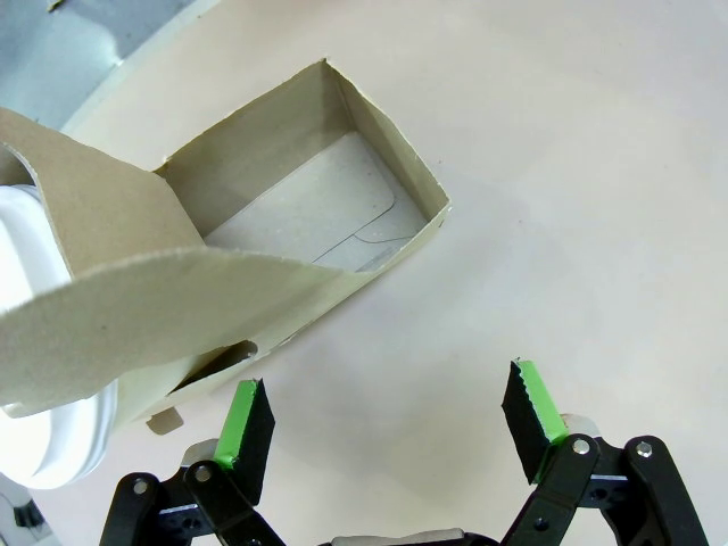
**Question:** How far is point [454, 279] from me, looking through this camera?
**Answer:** Approximately 235mm.

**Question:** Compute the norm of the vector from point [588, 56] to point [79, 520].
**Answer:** Approximately 562mm.

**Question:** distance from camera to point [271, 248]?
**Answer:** Approximately 251mm.

